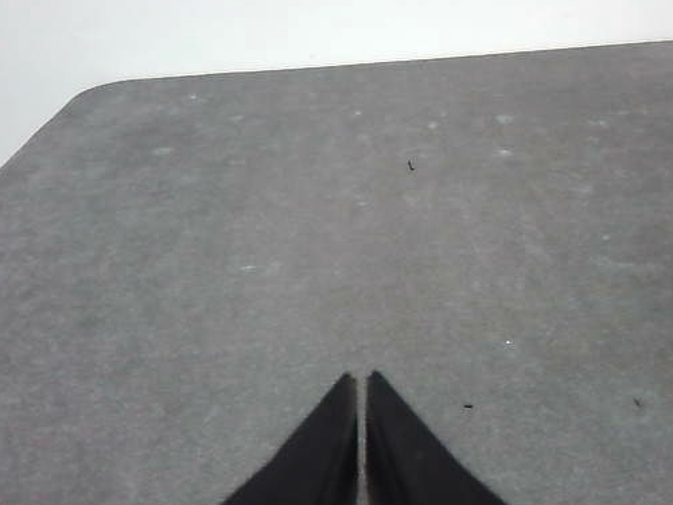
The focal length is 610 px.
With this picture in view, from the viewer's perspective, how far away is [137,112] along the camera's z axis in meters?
0.620

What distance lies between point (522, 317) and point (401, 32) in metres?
0.451

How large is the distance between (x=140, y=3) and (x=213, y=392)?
51.3 cm

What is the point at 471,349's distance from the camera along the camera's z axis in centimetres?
29.5

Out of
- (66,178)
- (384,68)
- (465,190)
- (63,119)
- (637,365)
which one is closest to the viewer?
(637,365)

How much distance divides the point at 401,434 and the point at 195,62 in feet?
2.152

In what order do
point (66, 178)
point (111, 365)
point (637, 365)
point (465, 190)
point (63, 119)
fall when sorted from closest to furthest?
point (637, 365) → point (111, 365) → point (465, 190) → point (66, 178) → point (63, 119)

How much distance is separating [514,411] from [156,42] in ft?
1.884

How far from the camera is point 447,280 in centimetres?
34.2

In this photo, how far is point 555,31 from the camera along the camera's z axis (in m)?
0.670

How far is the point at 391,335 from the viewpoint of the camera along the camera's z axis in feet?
1.011

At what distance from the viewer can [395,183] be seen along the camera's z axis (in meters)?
0.443

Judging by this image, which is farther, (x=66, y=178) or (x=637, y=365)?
(x=66, y=178)

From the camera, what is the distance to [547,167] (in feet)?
1.467

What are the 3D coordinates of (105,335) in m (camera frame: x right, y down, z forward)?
(-0.120, 0.043, 0.326)

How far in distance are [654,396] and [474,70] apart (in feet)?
1.508

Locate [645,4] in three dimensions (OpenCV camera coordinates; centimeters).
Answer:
(33.9, -27.2, 65.7)

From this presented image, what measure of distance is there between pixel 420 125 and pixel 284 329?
0.278 metres

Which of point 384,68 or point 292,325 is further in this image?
point 384,68

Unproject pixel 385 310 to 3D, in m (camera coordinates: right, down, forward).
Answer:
(0.026, 0.031, 0.325)

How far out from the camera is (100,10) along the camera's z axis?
0.657 meters

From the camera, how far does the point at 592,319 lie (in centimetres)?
30.6

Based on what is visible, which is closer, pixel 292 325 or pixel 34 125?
pixel 292 325
